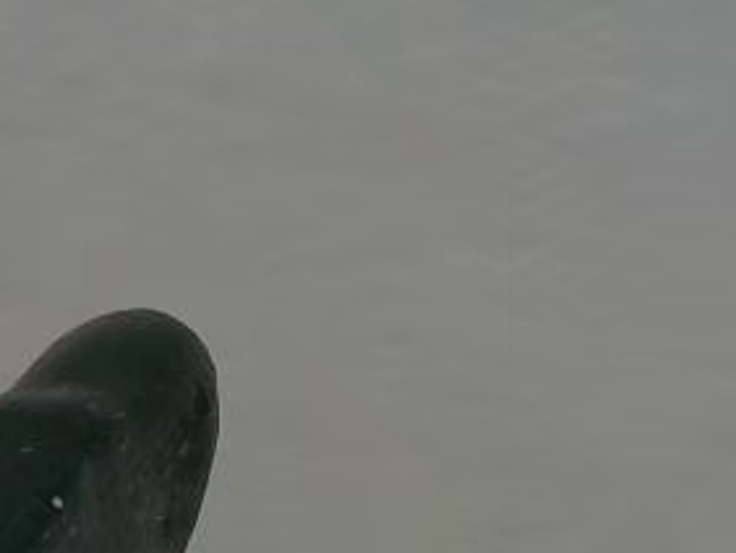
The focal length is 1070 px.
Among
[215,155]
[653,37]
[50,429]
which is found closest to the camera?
[50,429]

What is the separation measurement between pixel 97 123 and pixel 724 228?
0.145 metres

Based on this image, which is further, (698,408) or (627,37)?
(698,408)

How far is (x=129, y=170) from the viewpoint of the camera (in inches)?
10.02

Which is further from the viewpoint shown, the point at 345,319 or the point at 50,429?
the point at 345,319

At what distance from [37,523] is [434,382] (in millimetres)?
211

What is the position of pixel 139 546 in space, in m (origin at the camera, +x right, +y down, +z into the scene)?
(-0.017, 0.021, 0.083)

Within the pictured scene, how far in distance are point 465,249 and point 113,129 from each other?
0.280ft

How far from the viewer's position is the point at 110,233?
264 millimetres

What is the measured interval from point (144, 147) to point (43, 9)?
0.119ft

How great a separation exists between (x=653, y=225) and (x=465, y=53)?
2.33 inches

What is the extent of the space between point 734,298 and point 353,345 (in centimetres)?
9.5

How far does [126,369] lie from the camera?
9.1cm

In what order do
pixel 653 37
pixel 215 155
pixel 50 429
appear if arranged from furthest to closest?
pixel 215 155
pixel 653 37
pixel 50 429

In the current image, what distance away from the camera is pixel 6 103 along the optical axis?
0.249 m

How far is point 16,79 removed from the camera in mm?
246

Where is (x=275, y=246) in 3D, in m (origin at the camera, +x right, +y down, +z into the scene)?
(-0.022, -0.007, 0.260)

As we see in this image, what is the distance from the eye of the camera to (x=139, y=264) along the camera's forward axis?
268 millimetres

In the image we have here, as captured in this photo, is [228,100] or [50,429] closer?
[50,429]

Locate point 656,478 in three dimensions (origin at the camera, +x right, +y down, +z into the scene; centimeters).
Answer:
(7.8, 5.5, 28.1)

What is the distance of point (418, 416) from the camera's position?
0.282m

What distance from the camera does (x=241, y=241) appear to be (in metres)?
0.260

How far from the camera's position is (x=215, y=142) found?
0.810 ft
